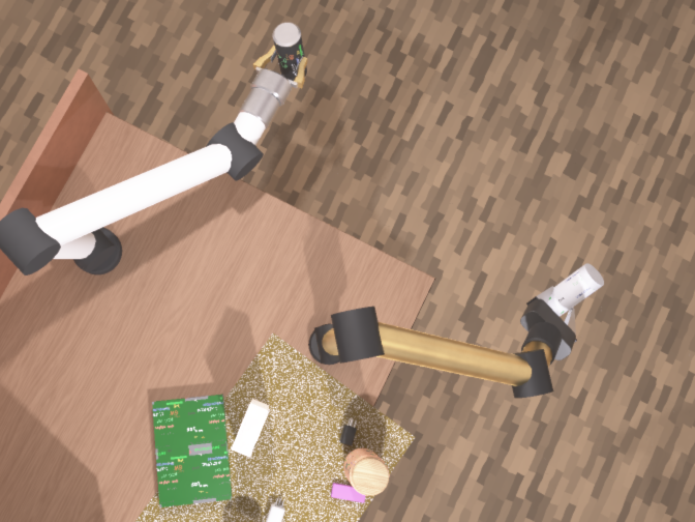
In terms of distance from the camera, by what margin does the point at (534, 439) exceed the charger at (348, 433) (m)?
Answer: 0.79 metres
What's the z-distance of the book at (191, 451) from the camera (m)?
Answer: 1.51 metres
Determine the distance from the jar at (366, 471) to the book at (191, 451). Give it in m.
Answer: 0.35 metres
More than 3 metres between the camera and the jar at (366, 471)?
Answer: no
